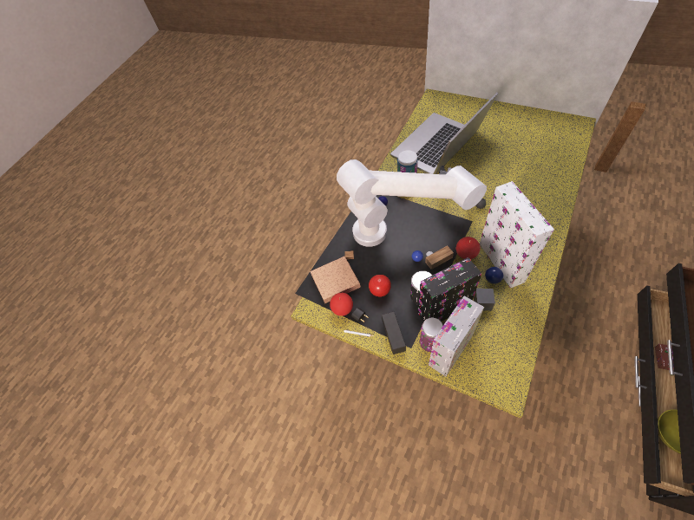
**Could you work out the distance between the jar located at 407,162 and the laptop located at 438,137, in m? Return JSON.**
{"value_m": 0.32}

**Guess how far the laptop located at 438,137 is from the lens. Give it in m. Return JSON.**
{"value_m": 1.67}

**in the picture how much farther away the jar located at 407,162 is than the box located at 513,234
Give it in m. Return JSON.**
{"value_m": 0.34}

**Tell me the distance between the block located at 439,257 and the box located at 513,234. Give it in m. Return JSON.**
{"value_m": 0.27}

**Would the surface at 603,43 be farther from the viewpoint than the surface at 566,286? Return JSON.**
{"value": false}

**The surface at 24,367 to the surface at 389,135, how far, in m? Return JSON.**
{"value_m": 2.62}

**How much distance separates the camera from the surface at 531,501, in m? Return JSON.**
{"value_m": 1.50}

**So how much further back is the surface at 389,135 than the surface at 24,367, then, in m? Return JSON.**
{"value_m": 0.66}

